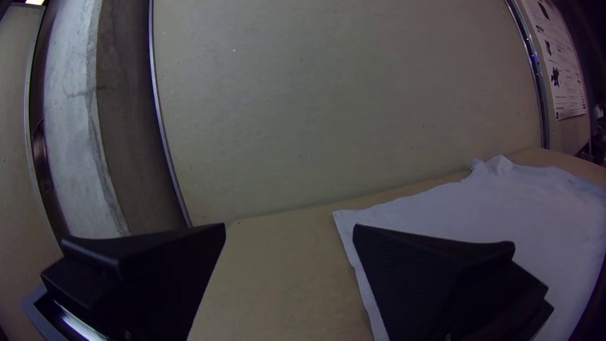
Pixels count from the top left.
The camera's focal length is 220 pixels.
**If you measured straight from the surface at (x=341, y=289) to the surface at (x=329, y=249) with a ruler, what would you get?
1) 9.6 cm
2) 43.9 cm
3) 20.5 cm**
1

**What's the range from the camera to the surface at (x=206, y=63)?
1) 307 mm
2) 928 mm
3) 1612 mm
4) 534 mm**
4

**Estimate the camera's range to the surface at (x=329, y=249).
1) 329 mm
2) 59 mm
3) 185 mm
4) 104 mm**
1

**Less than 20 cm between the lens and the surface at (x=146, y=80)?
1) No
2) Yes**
1

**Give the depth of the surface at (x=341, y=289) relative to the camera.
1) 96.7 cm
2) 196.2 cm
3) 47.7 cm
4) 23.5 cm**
4

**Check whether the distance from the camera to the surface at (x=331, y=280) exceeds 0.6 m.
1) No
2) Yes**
1

